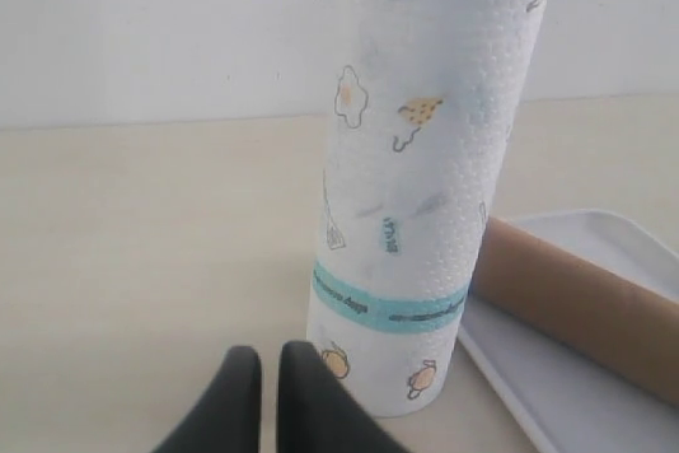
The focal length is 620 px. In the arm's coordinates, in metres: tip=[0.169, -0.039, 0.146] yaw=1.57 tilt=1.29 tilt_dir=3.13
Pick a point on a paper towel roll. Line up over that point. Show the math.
Paper towel roll: at (425, 204)
Spot straight below the gripper: below the image
Error right in the image ≈ 0.066 m
Error up in the image ≈ 0.150 m
Image right, in the arm's axes = (cos(yaw), sin(yaw)) = (cos(1.57), sin(1.57)) = (0.001, 1.000)
Image up, in the arm's axes = (-sin(yaw), cos(yaw)) = (-1.000, 0.001)
Move = error right × image right + error up × image up = 0.066 × (0.001, 1.000) + 0.150 × (-1.000, 0.001) = (-0.150, 0.066) m
New position = tip + move = (0.169, -0.039) + (-0.150, 0.066) = (0.019, 0.027) m
Length of the move = √((-0.150)² + 0.066²) = 0.164 m
Lined up before the move (within 0.02 m)? 0.164 ≥ 0.02, so no
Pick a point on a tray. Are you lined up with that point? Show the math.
Tray: at (579, 444)
Spot straight below the gripper: below the image
Error right in the image ≈ 0.163 m
Error up in the image ≈ 0.124 m
Image right, in the arm's axes = (cos(yaw), sin(yaw)) = (cos(1.57), sin(1.57)) = (0.001, 1.000)
Image up, in the arm's axes = (-sin(yaw), cos(yaw)) = (-1.000, 0.001)
Move = error right × image right + error up × image up = 0.163 × (0.001, 1.000) + 0.124 × (-1.000, 0.001) = (-0.124, 0.163) m
New position = tip + move = (0.169, -0.039) + (-0.124, 0.163) = (0.045, 0.124) m
Length of the move = √((-0.124)² + 0.163²) = 0.205 m
Lined up (within 0.02 m)? 0.205 ≥ 0.02, so no
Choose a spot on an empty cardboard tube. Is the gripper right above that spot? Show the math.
Empty cardboard tube: at (579, 306)
Spot straight below the gripper: below the image
Error right in the image ≈ 0.179 m
Error up in the image ≈ 0.192 m
Image right, in the arm's axes = (cos(yaw), sin(yaw)) = (cos(1.57), sin(1.57)) = (0.001, 1.000)
Image up, in the arm's axes = (-sin(yaw), cos(yaw)) = (-1.000, 0.001)
Move = error right × image right + error up × image up = 0.179 × (0.001, 1.000) + 0.192 × (-1.000, 0.001) = (-0.192, 0.179) m
New position = tip + move = (0.169, -0.039) + (-0.192, 0.179) = (-0.023, 0.140) m
Length of the move = √((-0.192)² + 0.179²) = 0.262 m
Lined up (within 0.02 m)? 0.262 ≥ 0.02, so no
